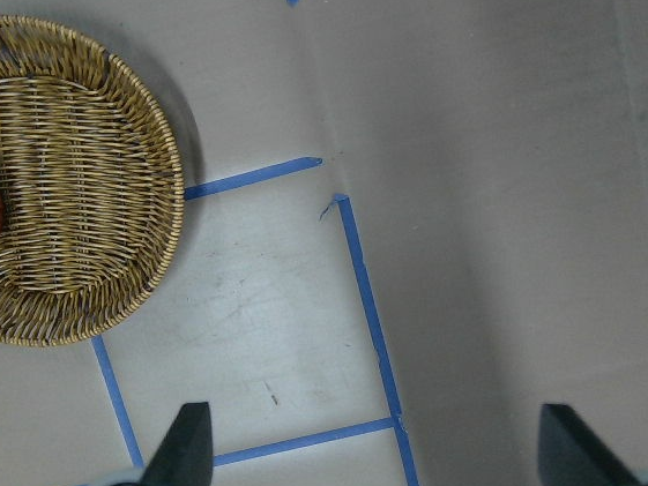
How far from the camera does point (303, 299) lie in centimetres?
45.9

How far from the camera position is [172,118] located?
432 mm

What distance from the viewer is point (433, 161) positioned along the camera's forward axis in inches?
17.03

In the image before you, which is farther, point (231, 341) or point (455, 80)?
point (231, 341)

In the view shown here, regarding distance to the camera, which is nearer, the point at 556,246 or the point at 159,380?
the point at 556,246

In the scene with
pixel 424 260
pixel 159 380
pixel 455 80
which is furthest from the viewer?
pixel 159 380

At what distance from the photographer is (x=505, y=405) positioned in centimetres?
47.1

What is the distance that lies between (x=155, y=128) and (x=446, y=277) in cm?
26.0

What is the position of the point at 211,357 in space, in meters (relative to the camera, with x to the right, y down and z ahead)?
(-0.098, 0.100, 0.472)

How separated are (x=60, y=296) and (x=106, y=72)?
0.190 metres

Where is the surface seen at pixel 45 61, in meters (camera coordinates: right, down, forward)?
(-0.214, -0.140, 0.415)

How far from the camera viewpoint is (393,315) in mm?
459

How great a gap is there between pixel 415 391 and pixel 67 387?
0.309 meters

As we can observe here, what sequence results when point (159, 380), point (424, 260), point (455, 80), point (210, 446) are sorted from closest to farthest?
point (210, 446) < point (455, 80) < point (424, 260) < point (159, 380)

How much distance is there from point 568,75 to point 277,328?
31.0 cm

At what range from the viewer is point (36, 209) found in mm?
444

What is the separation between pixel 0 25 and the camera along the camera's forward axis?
39.5 centimetres

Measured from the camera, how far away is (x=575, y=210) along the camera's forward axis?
1.431ft

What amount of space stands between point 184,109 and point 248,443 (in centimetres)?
29.7

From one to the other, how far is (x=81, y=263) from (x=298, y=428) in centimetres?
23.6

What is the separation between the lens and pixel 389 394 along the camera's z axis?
18.63 inches

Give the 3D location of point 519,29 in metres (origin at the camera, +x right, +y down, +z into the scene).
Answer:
(0.149, -0.163, 0.410)
